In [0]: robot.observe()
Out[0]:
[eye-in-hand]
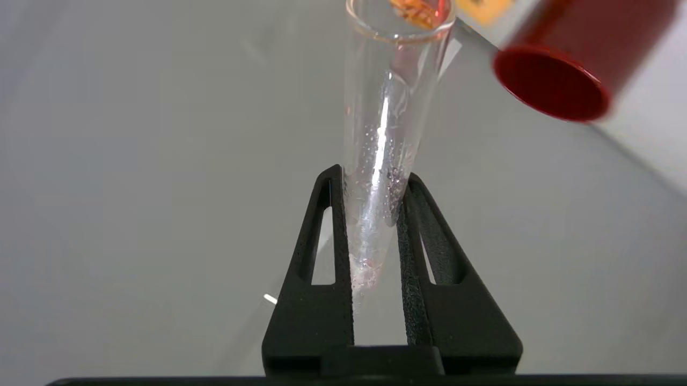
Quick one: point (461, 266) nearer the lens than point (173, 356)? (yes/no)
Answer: Yes
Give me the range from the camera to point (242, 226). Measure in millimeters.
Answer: 434 millimeters
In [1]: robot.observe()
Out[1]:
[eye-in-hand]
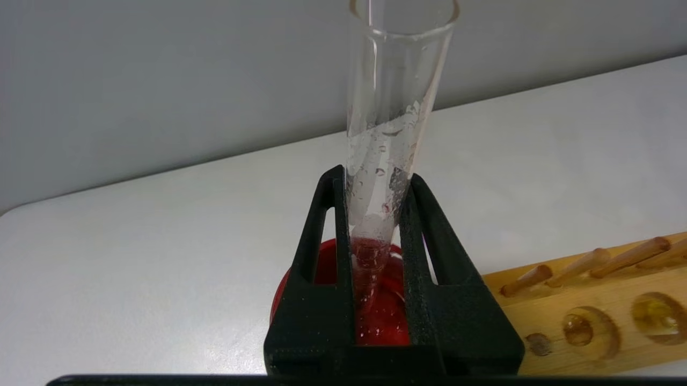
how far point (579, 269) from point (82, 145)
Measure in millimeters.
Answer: 366 millimeters
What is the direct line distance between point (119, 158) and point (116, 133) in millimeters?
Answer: 34 millimeters
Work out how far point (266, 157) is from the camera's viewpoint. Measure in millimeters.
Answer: 322 millimeters
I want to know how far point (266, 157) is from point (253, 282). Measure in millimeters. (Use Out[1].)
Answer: 115 millimeters
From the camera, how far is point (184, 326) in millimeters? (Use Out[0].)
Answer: 460 millimeters
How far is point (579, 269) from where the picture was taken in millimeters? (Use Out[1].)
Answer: 176 millimeters
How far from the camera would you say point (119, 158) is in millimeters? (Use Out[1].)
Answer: 310 millimeters
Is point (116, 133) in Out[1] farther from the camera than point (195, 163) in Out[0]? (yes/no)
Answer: No
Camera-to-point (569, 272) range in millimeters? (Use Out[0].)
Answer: 445 millimeters
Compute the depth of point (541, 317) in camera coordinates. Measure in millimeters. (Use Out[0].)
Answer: 452 millimeters
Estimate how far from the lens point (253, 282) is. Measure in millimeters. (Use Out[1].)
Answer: 270 millimeters
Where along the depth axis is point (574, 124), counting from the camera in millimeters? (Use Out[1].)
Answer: 293 millimeters
